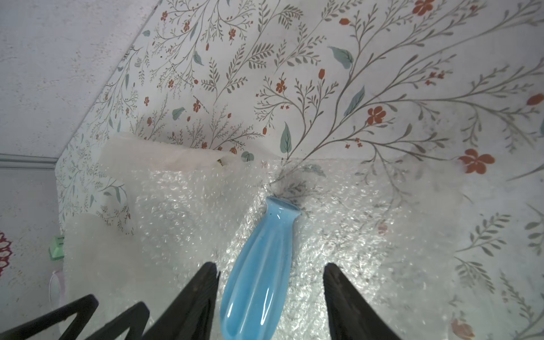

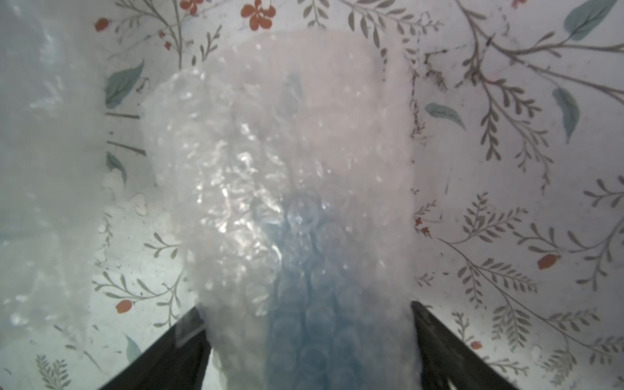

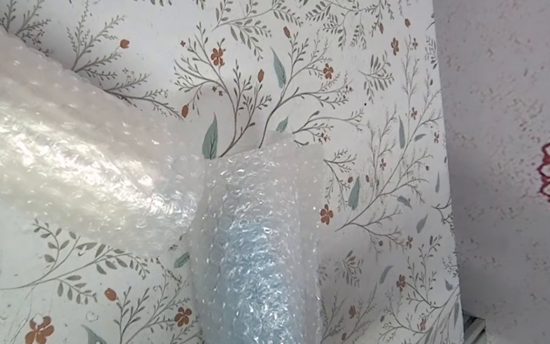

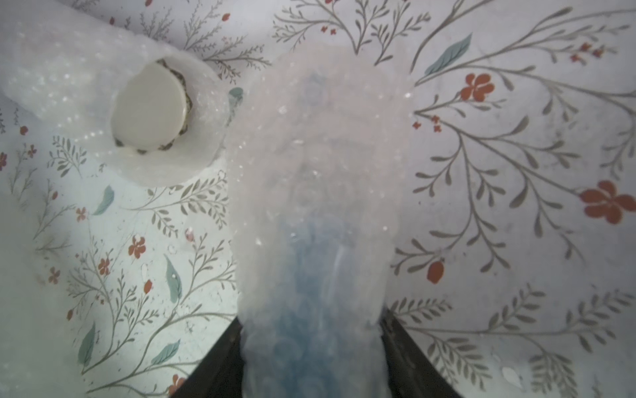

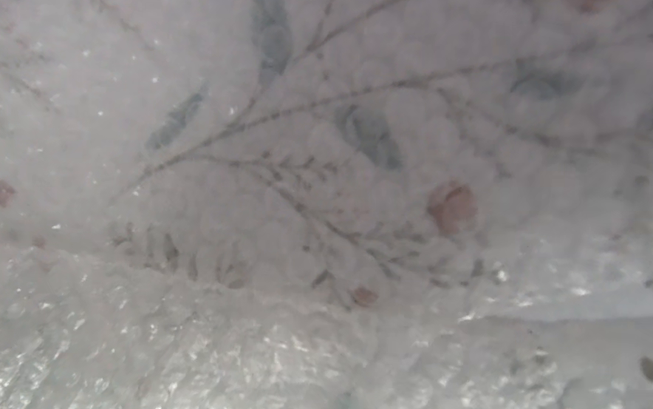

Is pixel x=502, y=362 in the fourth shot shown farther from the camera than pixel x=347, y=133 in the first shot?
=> Nope
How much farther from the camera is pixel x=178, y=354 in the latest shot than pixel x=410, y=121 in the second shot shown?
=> 3.0cm
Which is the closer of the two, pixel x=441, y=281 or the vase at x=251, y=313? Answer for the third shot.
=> The vase at x=251, y=313
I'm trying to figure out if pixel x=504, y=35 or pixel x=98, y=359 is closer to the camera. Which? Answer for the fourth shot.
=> Pixel x=504, y=35
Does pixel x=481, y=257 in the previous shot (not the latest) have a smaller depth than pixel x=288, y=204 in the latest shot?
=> Yep
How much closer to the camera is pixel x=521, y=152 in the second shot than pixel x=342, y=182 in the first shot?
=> 6.7cm
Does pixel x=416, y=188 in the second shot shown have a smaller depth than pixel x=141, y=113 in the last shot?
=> Yep
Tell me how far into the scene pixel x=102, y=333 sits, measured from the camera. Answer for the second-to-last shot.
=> 17.0cm
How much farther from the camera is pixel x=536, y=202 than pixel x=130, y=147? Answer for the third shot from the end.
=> 44.7cm
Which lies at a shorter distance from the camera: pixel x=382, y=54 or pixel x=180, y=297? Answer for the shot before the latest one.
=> Pixel x=382, y=54
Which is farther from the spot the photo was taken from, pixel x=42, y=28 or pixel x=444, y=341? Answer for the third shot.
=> Pixel x=444, y=341
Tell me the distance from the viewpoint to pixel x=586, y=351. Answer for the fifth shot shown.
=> 14.0cm
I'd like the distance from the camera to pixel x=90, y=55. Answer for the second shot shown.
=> 11.8cm
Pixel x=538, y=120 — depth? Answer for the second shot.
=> 11.7cm
